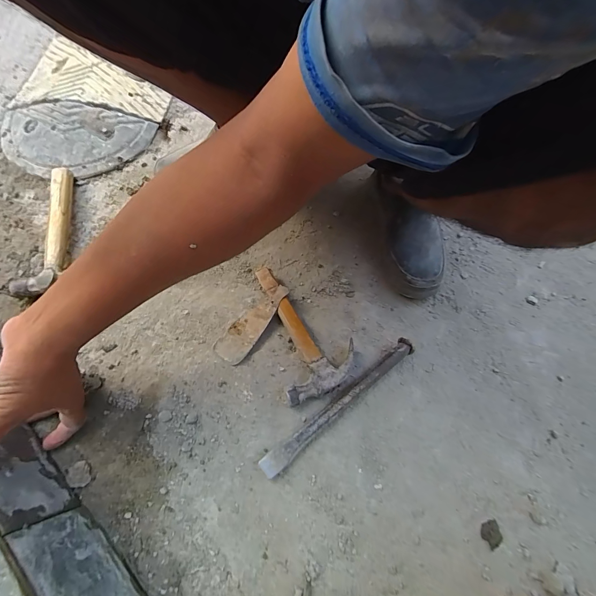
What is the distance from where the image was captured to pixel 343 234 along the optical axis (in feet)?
1.83

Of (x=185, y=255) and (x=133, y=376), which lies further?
(x=133, y=376)

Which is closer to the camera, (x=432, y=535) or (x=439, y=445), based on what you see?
(x=432, y=535)

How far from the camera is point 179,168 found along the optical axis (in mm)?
241

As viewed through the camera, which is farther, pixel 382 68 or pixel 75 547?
pixel 75 547

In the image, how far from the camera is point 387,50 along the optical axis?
0.14m

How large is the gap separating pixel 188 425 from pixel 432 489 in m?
0.28

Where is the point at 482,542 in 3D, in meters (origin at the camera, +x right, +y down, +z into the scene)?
(0.193, 0.257, 0.317)

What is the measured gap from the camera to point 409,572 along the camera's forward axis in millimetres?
302

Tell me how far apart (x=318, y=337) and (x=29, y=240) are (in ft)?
1.77

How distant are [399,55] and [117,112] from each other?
2.285ft

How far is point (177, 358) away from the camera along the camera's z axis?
0.39m

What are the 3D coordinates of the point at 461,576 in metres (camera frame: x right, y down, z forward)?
(0.164, 0.279, 0.302)

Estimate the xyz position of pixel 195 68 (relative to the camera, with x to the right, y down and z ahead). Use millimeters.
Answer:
(-129, -287, 393)

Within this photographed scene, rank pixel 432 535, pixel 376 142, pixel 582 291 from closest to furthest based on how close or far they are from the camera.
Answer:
pixel 376 142 < pixel 432 535 < pixel 582 291

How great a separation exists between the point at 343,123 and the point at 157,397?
1.120 feet

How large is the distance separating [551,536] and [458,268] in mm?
369

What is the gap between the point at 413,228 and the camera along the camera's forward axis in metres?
0.48

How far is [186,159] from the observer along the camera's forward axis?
24.4 cm

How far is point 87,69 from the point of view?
673 millimetres

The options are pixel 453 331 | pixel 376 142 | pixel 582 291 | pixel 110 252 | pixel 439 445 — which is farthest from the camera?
pixel 582 291

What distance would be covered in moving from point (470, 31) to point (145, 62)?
38.5 cm

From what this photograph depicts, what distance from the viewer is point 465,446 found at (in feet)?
1.17
